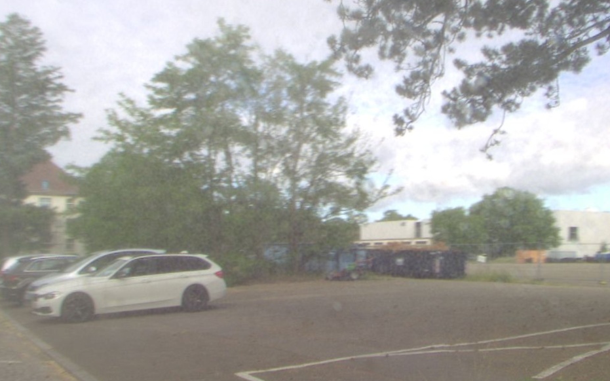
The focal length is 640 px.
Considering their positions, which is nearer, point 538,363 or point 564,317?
point 538,363

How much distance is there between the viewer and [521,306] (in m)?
15.0

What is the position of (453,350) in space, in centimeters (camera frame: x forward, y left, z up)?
(921, -218, -224)

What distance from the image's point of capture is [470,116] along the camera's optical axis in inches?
498

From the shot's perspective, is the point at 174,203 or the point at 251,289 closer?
the point at 251,289

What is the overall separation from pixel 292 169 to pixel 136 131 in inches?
276

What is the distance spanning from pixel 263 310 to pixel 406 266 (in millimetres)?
22624

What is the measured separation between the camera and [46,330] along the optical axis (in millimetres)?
13197

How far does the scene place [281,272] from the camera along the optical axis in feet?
102

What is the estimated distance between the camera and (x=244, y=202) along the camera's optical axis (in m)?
28.5

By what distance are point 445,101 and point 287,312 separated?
5943 mm

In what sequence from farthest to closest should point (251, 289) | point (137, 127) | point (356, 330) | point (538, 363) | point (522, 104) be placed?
point (137, 127) → point (251, 289) → point (522, 104) → point (356, 330) → point (538, 363)

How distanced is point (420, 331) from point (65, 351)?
6016 mm

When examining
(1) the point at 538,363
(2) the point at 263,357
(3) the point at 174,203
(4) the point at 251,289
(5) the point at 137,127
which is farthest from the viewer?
(5) the point at 137,127

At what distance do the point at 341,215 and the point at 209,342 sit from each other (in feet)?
60.8

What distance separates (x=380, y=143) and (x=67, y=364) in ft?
75.4

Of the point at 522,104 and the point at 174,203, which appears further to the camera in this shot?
the point at 174,203

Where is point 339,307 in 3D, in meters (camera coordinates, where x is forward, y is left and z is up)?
(15.85, -0.87, -2.80)

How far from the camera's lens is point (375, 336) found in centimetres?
1098

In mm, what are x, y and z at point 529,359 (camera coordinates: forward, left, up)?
(8286, -2963, -2133)

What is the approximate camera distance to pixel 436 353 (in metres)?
8.96

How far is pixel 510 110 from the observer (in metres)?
12.5

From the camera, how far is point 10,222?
7735 cm
